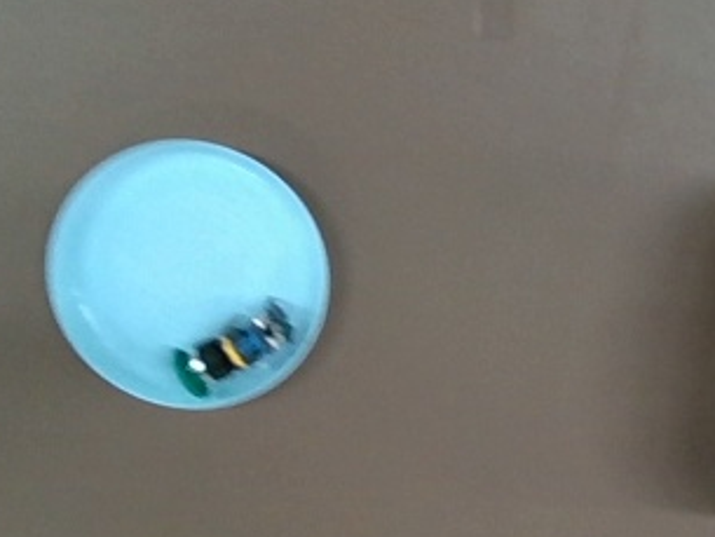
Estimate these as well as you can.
How far does the surface at (516, 526) lie from the point of view of this shot in cm?
The scene depth at the surface at (516, 526) is 67.3 centimeters.
Estimate how far the surface at (495, 66) lies from the surface at (516, 526) in the physical scene. (Unit: cm)
Taking depth into account, the surface at (516, 526) and the surface at (495, 66) are 33.8 centimeters apart.
Find the distance between the surface at (594, 247) and the camera. (Unit: cm)
The estimated depth of the surface at (594, 247) from the camera is 63.3 centimeters.
Camera-to-surface at (495, 66) range in cm?
Seen from the camera, the surface at (495, 66) lies at a depth of 61.5 centimeters.
Tell me if the surface at (235, 348) is nearer to the camera than 90 centimeters. Answer yes or no.
Yes.
For this image, determine the depth of the surface at (627, 535). (Unit: cm)
The depth of the surface at (627, 535) is 67.0 centimeters.
